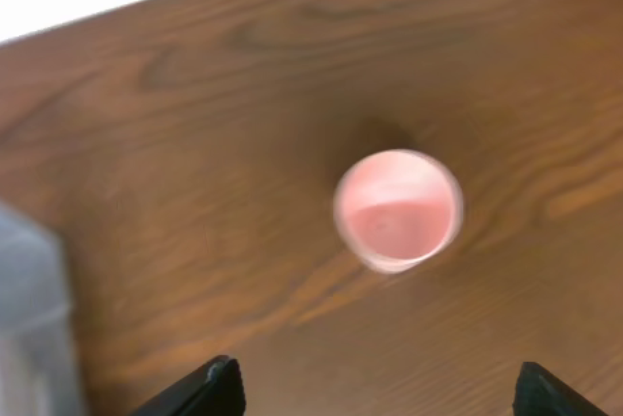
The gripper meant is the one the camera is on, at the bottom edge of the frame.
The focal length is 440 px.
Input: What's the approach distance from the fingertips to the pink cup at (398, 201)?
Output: 25.8 centimetres
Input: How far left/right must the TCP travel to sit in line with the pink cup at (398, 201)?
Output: 1.9 centimetres to the right
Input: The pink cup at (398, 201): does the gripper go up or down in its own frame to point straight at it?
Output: down
